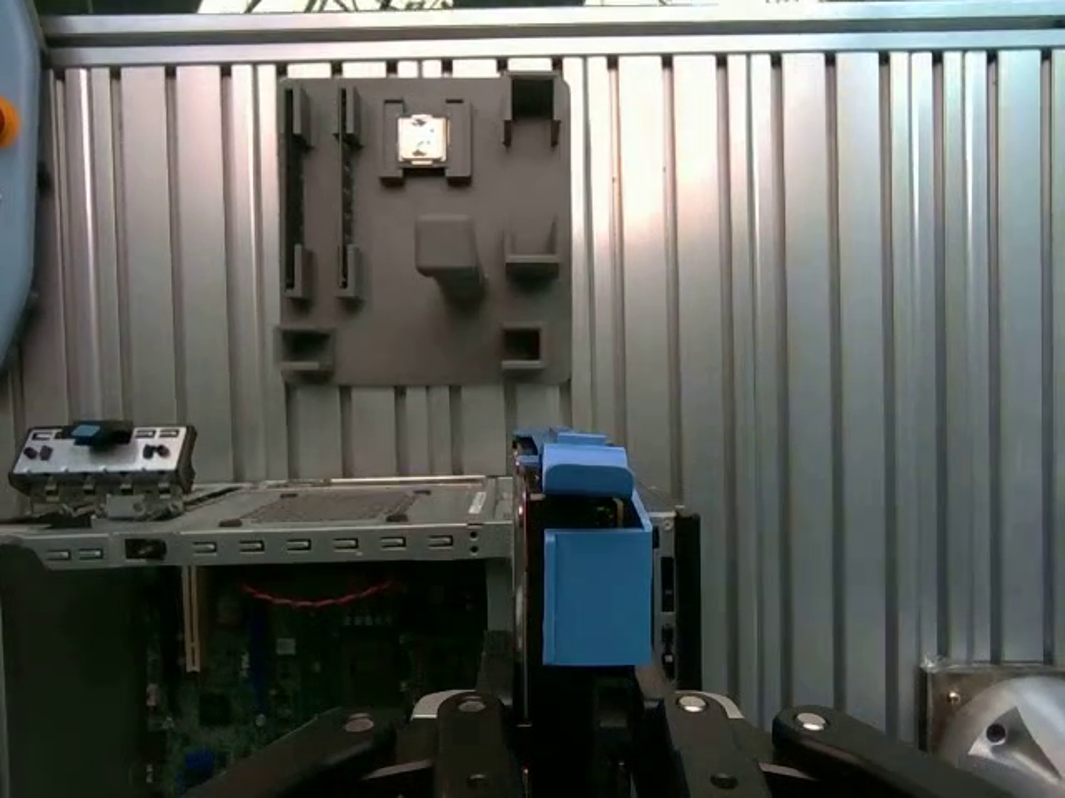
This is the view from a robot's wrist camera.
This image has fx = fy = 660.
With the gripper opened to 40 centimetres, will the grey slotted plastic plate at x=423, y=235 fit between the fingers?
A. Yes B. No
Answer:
A
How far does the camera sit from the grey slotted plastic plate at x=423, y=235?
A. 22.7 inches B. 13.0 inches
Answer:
B
